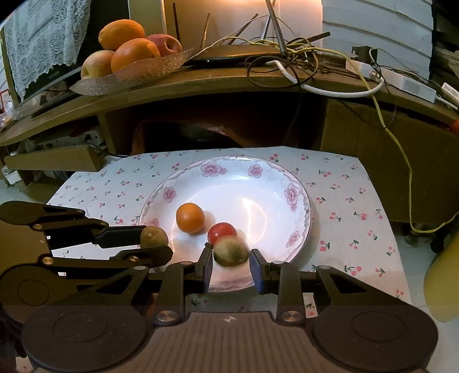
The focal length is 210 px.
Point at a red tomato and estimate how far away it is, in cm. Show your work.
Pixel: (222, 229)
Opposite edges: (207, 236), (233, 227)
Size in the image = sqrt((233 - 207)**2 + (236 - 227)**2) = 28 px
Real size ~ 2.7 cm
Depth = focal length * real size / size in the image = 210 * 2.7 / 28 = 20.2 cm
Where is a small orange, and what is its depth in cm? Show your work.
Pixel: (190, 218)
Opposite edges: (190, 202), (190, 233)
Size in the image = 233 - 202 = 31 px
Real size ~ 3.3 cm
Depth = focal length * real size / size in the image = 210 * 3.3 / 31 = 22.4 cm
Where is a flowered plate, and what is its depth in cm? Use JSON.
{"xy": [254, 194], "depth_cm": 26.2}
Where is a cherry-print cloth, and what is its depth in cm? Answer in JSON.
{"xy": [351, 236], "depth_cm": 21.2}
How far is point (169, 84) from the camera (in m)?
0.277
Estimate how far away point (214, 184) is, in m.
0.281
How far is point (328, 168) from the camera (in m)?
0.295
